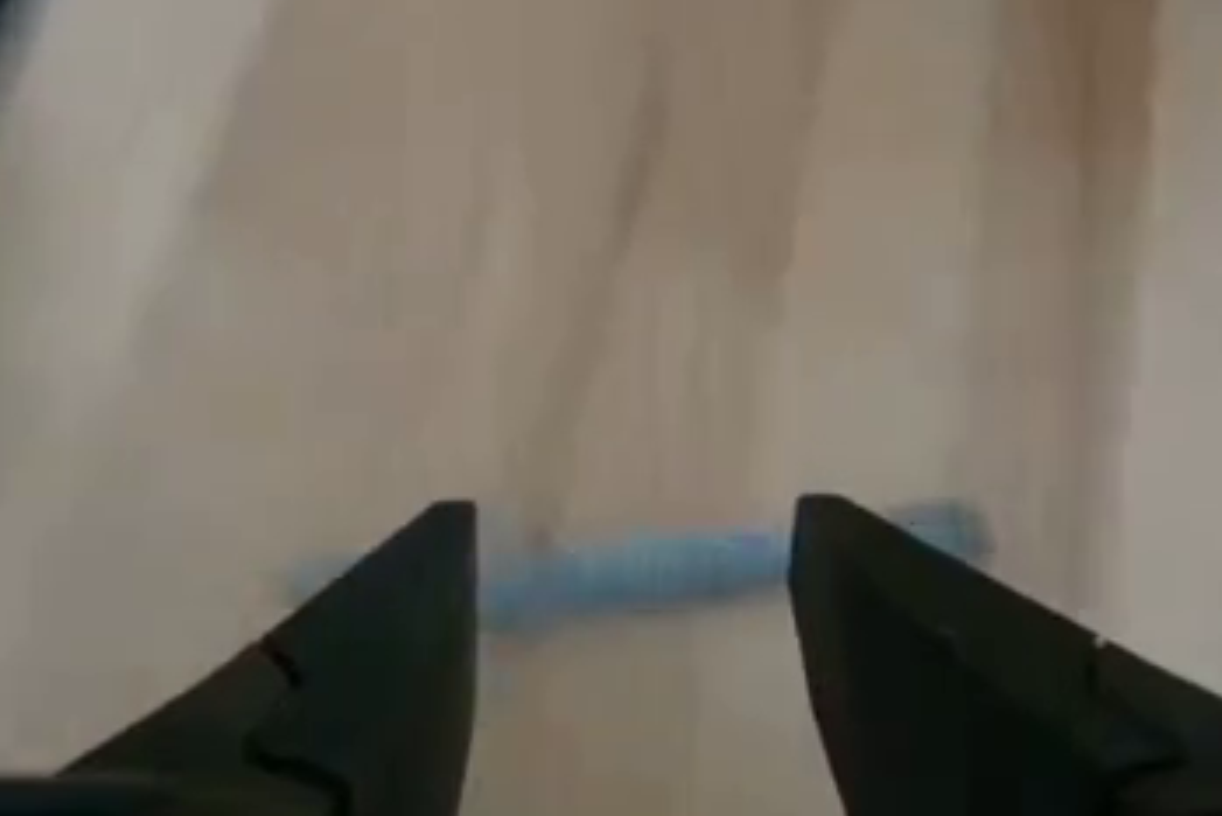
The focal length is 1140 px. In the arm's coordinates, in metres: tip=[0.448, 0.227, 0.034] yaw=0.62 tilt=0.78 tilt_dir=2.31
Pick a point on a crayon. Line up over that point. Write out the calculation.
Crayon: pixel (677, 572)
Going straight down, the gripper lands at: (641, 618)
Offset right in the picture ≈ 0.005 m
Offset up in the picture ≈ 0.006 m
Picture right, in the arm's axes = (cos(yaw), sin(yaw)) = (cos(0.62), sin(0.62)) = (0.814, 0.581)
Picture up, in the arm's axes = (-sin(yaw), cos(yaw)) = (-0.581, 0.814)
Move = offset right × picture right + offset up × picture up = 0.005 × (0.814, 0.581) + 0.006 × (-0.581, 0.814) = (0.001, 0.008) m
Target = tip + move = (0.448, 0.227) + (0.001, 0.008) = (0.449, 0.235) m
Distance to move = √(0.001² + 0.008²) = 0.008 m
Lined up already (within 0.02 m)? 0.008 < 0.02, so yes
